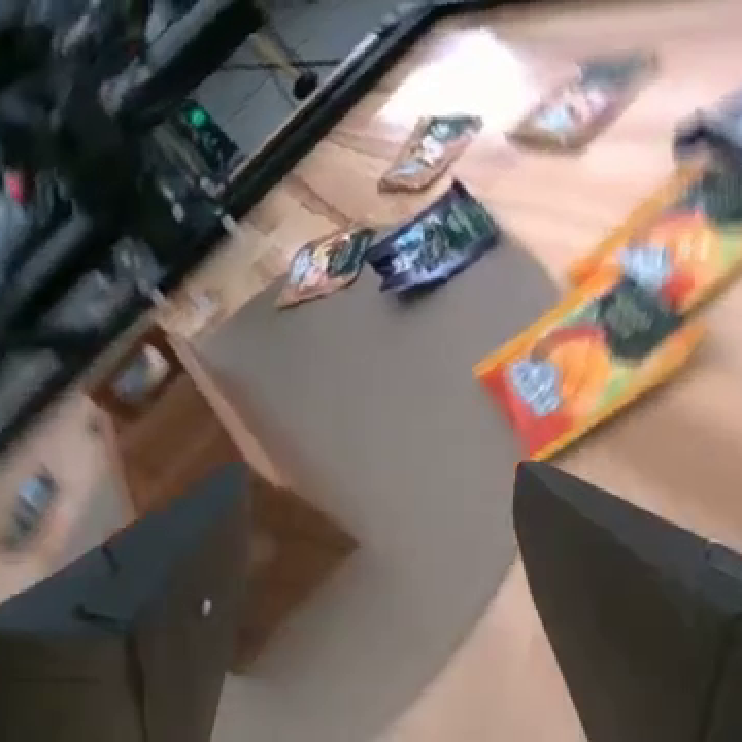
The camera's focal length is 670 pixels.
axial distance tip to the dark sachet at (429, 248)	296 mm.
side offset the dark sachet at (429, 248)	Right by 49 mm.
